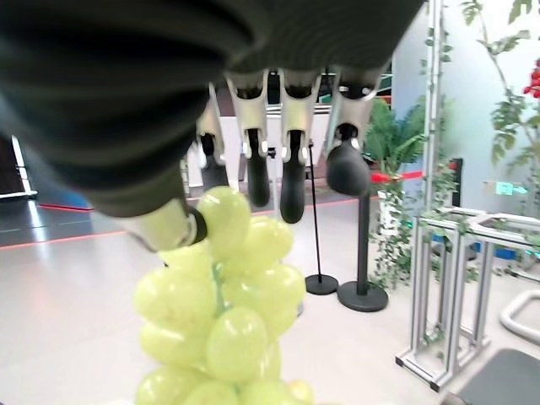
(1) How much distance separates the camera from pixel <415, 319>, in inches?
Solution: 46.4 in.
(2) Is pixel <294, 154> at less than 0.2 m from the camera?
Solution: Yep.
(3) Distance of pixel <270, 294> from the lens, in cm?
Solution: 11.9 cm.
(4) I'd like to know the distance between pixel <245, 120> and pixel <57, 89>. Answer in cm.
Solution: 10.7 cm.
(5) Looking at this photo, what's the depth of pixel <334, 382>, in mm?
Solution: 1117 mm.
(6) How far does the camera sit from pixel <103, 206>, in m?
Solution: 0.067 m.
